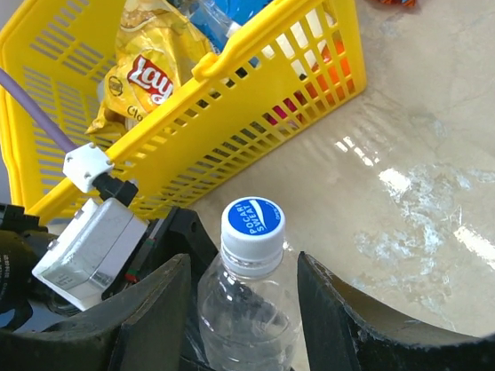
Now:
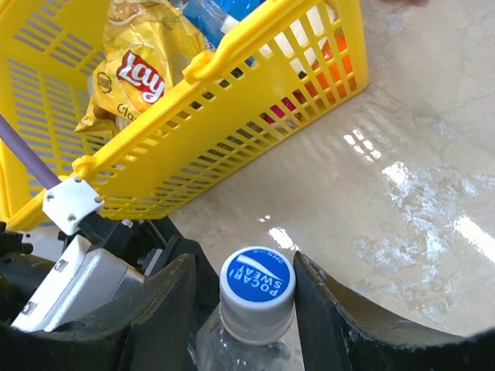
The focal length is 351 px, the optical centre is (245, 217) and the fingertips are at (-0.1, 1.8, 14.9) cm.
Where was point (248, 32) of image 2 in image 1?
[252, 32]
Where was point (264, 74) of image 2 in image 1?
[267, 75]
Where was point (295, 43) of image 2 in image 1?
[296, 45]
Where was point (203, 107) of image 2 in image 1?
[210, 106]
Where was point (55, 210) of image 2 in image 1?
[73, 170]
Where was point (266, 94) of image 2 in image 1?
[268, 95]
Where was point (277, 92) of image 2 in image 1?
[279, 93]
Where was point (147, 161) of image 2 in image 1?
[156, 159]
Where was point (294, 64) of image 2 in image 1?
[295, 65]
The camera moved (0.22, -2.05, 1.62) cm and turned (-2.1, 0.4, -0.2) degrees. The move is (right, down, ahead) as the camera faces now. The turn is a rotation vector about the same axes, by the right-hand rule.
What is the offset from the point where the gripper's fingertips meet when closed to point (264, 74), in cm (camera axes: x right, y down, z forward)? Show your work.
In image 1: (267, 75)
Lens distortion: small
Corrected for the turn = (267, 75) rotated by (2.1, -0.4, 0.2) degrees = (265, 60)
Shift in y = 60 - 74 = -14 px
Pixels from centre = 60 - 217 = -157 px
Depth = (focal length * move down - pixels from centre * move ahead) / shift = (351 * (-2.05) - (-157) * 1.62) / (-14) = (-719.55 - (-254.34)) / (-14) = -465.21 / (-14) = 33.2 cm
Right of the camera = (x - centre x) * depth / focal length = (264 - 245) * 33.2 / 351 = 1.8 cm
Down from the camera = (y - centre y) * depth / focal length = (74 - 217) * 33.2 / 351 = -13.5 cm
From the fingertips = (right, down, depth) - fingertips = (1.8, -13.5, 33.2) - (-0.1, 1.8, 14.9) = (1.9, -15.3, 18.3) cm
Between the fingers? no
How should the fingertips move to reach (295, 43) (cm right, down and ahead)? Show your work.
In image 1: (296, 45)
Lens distortion: small
Corrected for the turn = (296, 45) rotated by (2.1, -0.4, 0.2) degrees = (295, 29)
Shift in y = 29 - 43 = -14 px
Pixels from centre = 29 - 217 = -188 px
Depth = (focal length * move down - pixels from centre * move ahead) / shift = (351 * (-2.05) - (-188) * 1.62) / (-14) = (-719.55 - (-304.56)) / (-14) = -414.99 / (-14) = 29.6 cm
Right of the camera: about 4.3 cm
Down from the camera: about -14.8 cm
From the fingertips = (right, down, depth) - fingertips = (4.3, -14.8, 29.6) - (-0.1, 1.8, 14.9) = (4.4, -16.6, 14.7) cm
Between the fingers? no
